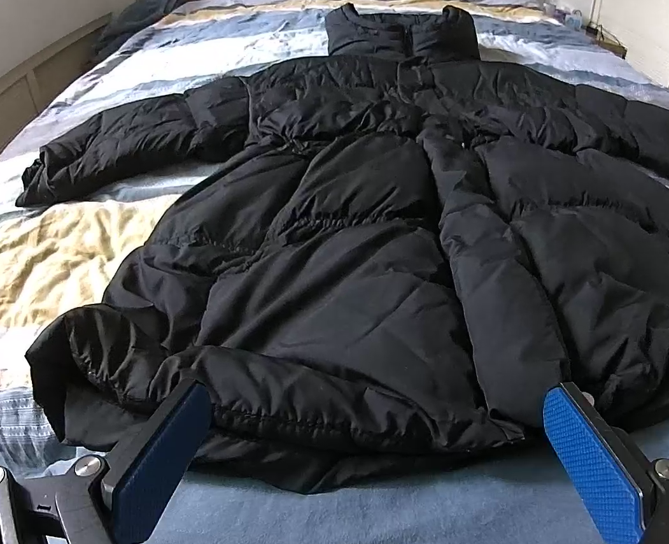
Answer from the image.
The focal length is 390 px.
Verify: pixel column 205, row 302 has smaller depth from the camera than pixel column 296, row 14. Yes
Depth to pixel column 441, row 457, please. From the lens, pixel column 441, row 457 is about 149 mm away.
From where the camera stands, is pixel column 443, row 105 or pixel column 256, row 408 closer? When pixel column 443, row 105 and pixel column 256, row 408 are compared by distance to the camera, the closer is pixel column 256, row 408.
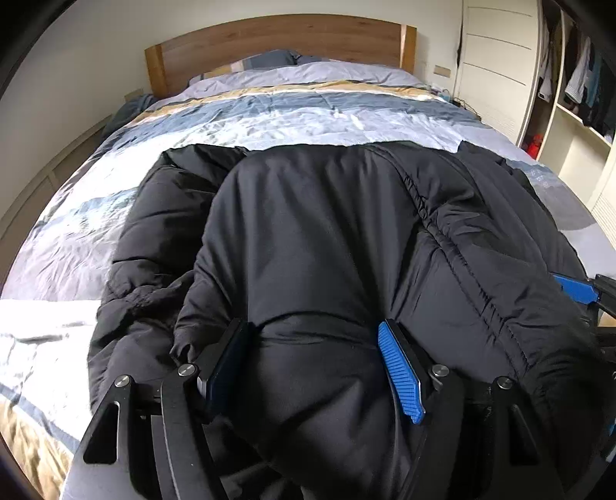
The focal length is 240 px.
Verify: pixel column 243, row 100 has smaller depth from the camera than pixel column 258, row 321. No
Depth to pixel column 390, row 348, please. From the lens, pixel column 390, row 348 is about 94 mm away.
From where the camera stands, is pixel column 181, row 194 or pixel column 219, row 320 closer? When pixel column 181, row 194 and pixel column 219, row 320 are compared by distance to the camera, the closer is pixel column 219, row 320.
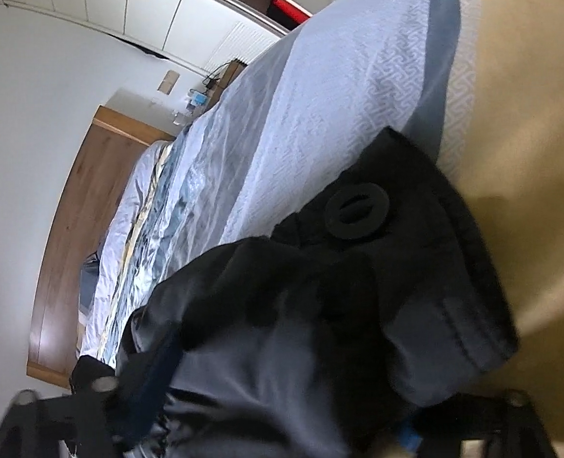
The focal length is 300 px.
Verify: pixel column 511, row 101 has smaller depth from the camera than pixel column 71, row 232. Yes
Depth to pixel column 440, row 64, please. From the lens, pixel column 440, row 64 is about 120 mm away.
